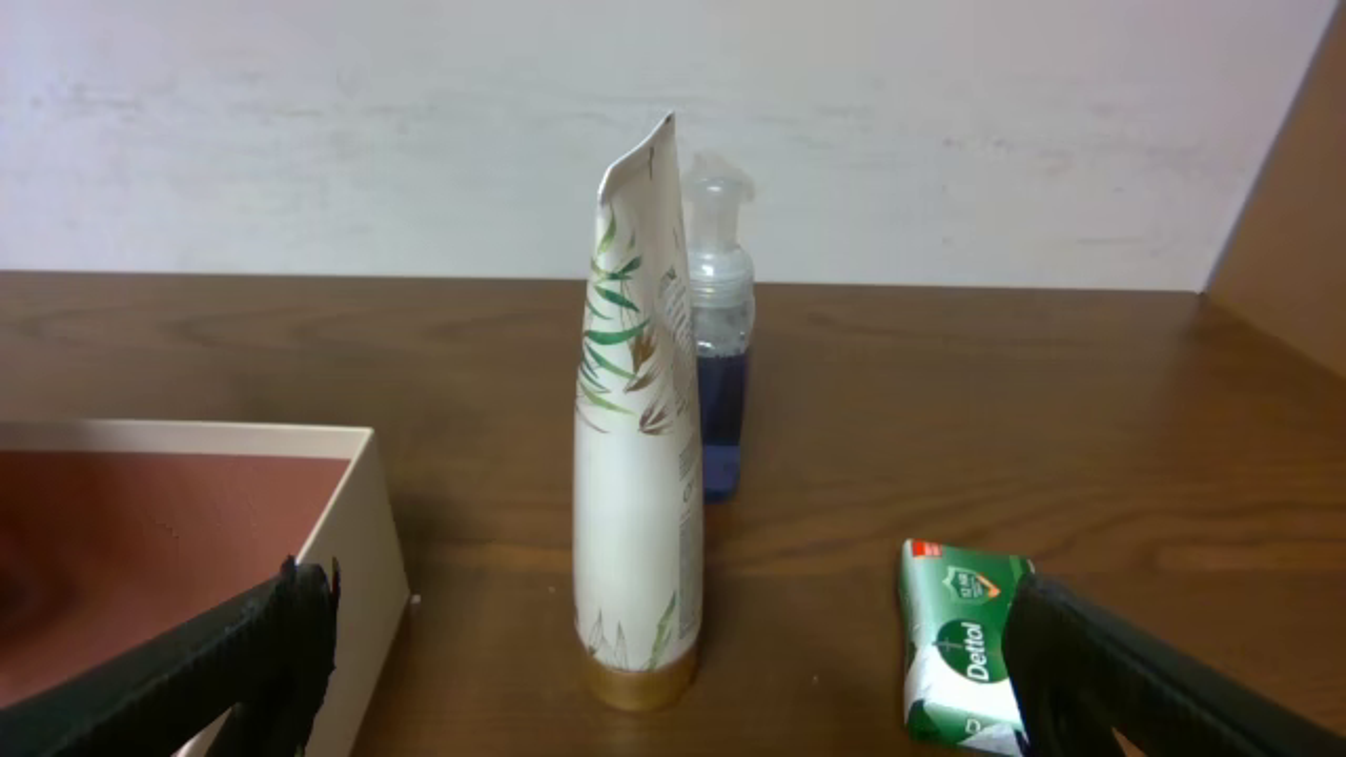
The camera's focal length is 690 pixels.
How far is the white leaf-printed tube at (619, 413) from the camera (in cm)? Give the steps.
True span ≈ 3.7 cm
Edges: (577, 413), (697, 413)
Span in pixels = 697 - 577 = 120 px
Depth = focal length · true span / span in pixels = 690 · 3.7 / 120 = 21.3 cm
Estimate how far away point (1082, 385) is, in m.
0.487
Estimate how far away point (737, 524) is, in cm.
35.4
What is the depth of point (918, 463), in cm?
40.2
